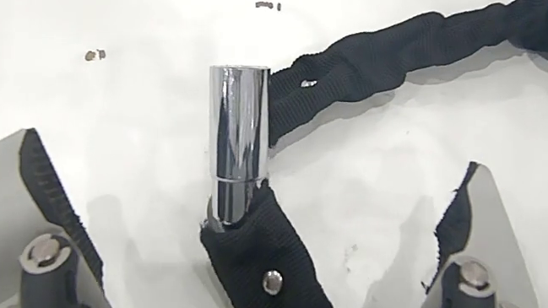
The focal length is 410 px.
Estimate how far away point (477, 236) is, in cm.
9.6
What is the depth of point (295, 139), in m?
0.160
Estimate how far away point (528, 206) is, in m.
0.146
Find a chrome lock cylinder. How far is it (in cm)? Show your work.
Location: (241, 134)
Endpoints: (237, 223), (240, 65)
Apparent size = sqrt((240 - 237)**2 + (223 - 65)**2) = 158 px
True size ~ 4.7 cm
Depth = focal length * true size / apparent size = 410 * 4.7 / 158 = 12.2 cm
